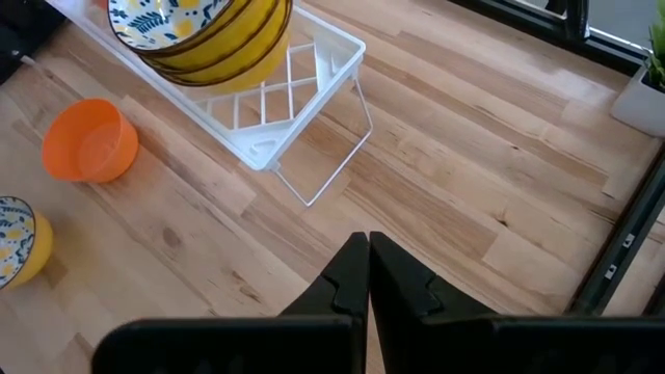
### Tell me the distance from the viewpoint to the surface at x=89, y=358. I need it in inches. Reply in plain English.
The z-distance from the camera to the surface at x=89, y=358 is 15.6in.

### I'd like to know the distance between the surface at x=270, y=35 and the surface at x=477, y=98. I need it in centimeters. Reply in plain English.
Measured in 3D, the distance from the surface at x=270, y=35 to the surface at x=477, y=98 is 28.1cm.

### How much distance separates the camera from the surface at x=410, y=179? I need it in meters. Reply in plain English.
In camera coordinates, the surface at x=410, y=179 has a depth of 0.394m.

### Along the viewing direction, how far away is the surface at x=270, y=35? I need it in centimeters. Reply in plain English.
Looking through the camera, the surface at x=270, y=35 is about 22.6cm away.

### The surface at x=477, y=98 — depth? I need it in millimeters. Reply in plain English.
From the lens, the surface at x=477, y=98 is about 409mm away.

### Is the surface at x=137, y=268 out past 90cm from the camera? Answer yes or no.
no

